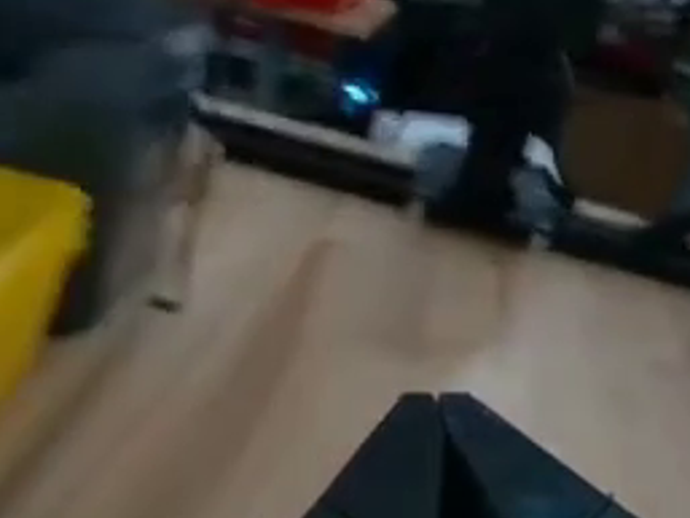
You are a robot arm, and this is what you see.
- How far from the camera would you say pixel (468, 479) is?
1) 55 mm
2) 82 mm
- 2)
- i need the depth for pixel (114, 25)
1) 445 mm
2) 49 mm
3) 213 mm
4) 102 mm
- 1)
- What's the length of the vector from pixel (334, 159) to pixel (471, 288)?
1) 224 mm
2) 381 mm
- 1)
- I need the depth offset of pixel (379, 202) relative to pixel (165, 76), please.
1) 1552 mm
2) 424 mm
3) 1007 mm
4) 654 mm
- 2)
- What's the depth to pixel (334, 159)?
1) 494 mm
2) 808 mm
- 2)
- Distance from pixel (114, 25) to pixel (323, 323)?
1) 211 mm
2) 358 mm
- 1)
- Distance, pixel (468, 479) to pixel (165, 76)?
1) 300 mm
2) 465 mm
3) 124 mm
4) 193 mm
- 1)
- What's the camera's distance to pixel (471, 288)?
1) 1185 mm
2) 3999 mm
3) 645 mm
4) 2177 mm
- 3)
